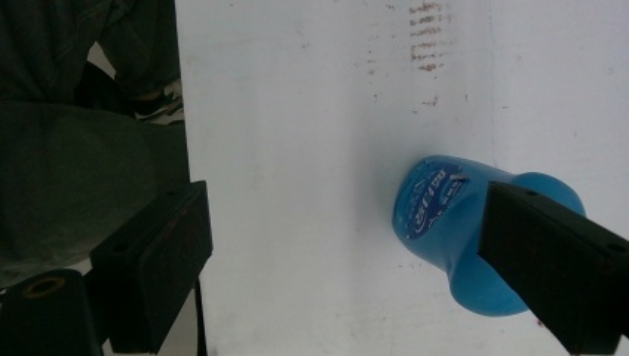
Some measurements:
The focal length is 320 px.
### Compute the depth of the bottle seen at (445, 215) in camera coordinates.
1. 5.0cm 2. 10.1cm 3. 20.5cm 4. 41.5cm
3

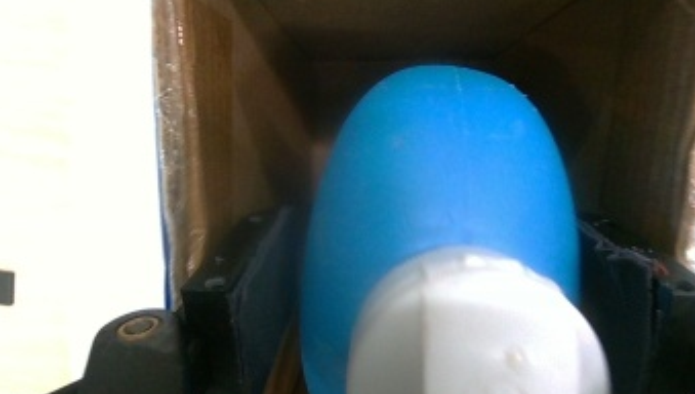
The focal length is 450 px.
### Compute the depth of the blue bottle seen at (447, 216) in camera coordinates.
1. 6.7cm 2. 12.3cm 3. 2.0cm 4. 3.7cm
1

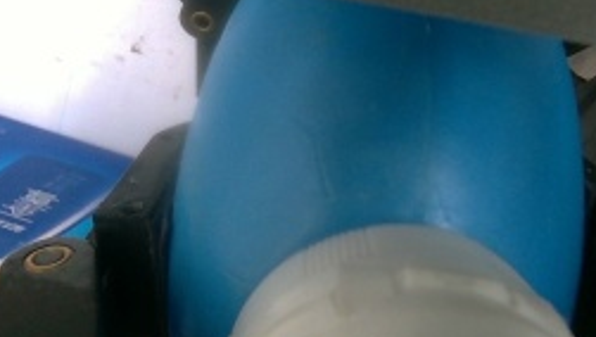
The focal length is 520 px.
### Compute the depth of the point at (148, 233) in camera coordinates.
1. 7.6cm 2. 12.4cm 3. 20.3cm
1

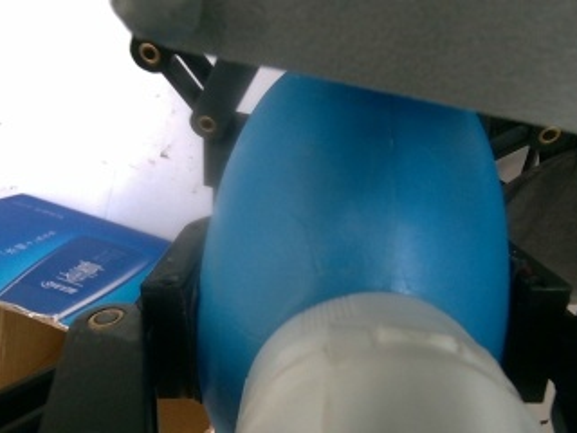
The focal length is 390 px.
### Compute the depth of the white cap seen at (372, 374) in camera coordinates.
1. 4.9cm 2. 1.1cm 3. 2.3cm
1

